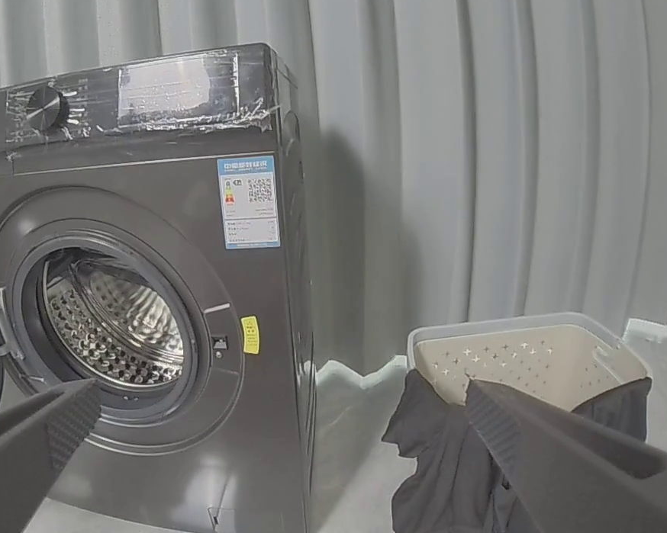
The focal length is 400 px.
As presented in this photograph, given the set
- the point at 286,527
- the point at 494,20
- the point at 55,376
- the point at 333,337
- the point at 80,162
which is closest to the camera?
the point at 80,162

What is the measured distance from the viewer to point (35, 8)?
78.5 cm

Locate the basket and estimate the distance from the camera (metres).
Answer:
(534,353), 0.788 metres

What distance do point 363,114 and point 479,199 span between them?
41.1cm

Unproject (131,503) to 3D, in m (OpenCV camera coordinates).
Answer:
(-0.365, 0.476, 0.666)

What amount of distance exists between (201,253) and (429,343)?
48.2cm

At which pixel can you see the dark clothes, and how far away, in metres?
(451, 475), 0.518 metres

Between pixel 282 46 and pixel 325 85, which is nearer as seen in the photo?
pixel 282 46

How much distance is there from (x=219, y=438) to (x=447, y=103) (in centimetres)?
87.4

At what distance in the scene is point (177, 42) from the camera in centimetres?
84.7

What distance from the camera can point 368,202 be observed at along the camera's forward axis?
3.206 feet

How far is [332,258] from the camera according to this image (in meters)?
1.09

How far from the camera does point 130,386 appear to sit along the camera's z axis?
64.2cm

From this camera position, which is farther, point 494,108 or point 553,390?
point 494,108

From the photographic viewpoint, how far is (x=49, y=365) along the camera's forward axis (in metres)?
0.57

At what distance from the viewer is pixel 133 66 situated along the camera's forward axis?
394 mm

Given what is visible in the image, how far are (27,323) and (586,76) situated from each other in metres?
1.37

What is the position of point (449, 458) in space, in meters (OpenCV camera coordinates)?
(0.158, 0.260, 0.519)

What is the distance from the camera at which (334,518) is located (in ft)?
2.49
